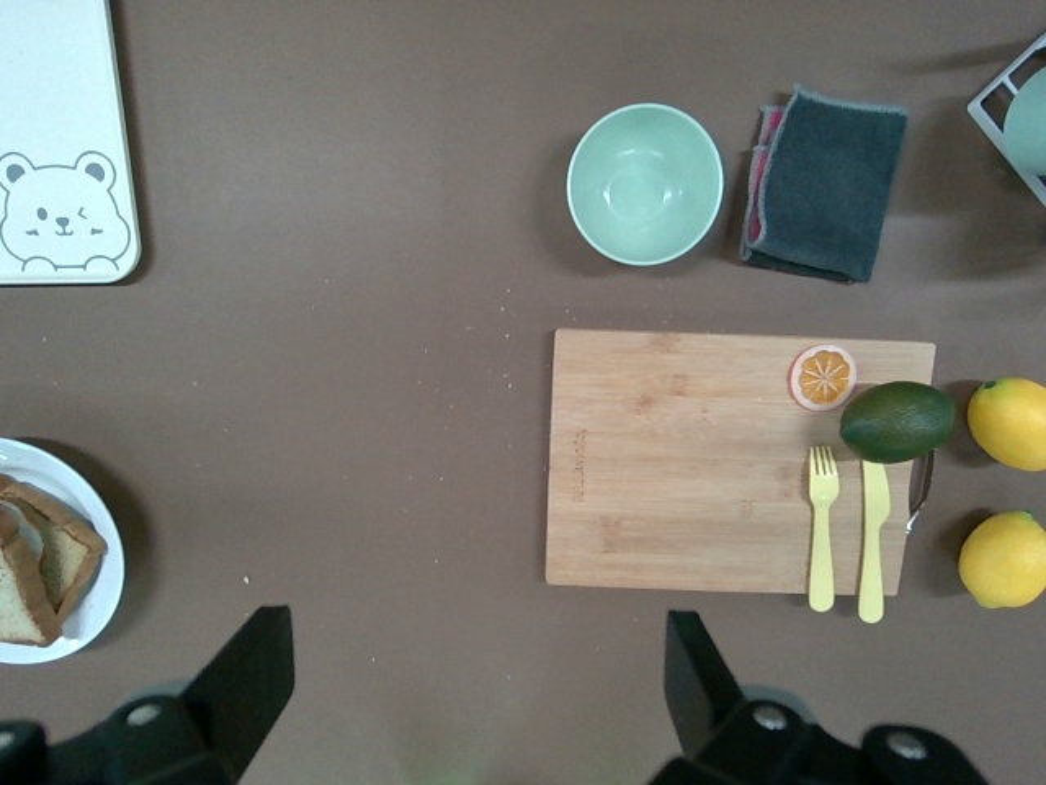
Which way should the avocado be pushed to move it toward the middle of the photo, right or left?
left
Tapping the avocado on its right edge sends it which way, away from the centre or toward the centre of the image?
toward the centre
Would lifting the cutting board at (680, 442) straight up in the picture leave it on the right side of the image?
yes
